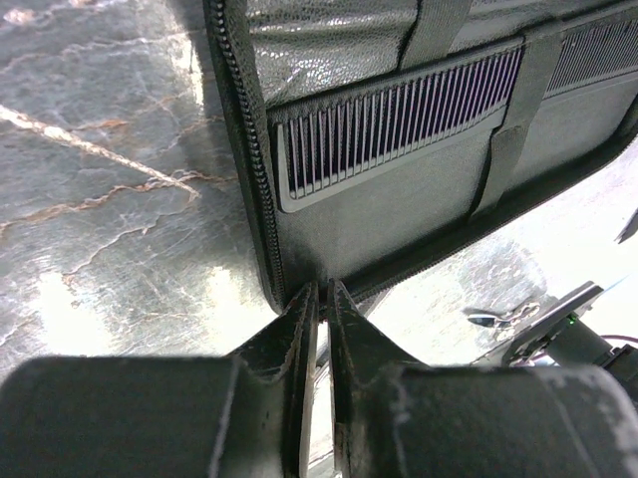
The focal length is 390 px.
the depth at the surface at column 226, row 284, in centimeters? approximately 13.2 centimeters
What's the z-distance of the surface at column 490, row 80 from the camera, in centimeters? approximately 13.3 centimeters
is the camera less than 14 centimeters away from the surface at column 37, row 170 yes
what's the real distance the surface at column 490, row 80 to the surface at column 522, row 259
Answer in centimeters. approximately 19.5 centimeters
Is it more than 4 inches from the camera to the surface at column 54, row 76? no
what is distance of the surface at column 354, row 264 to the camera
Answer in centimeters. approximately 16.1 centimeters
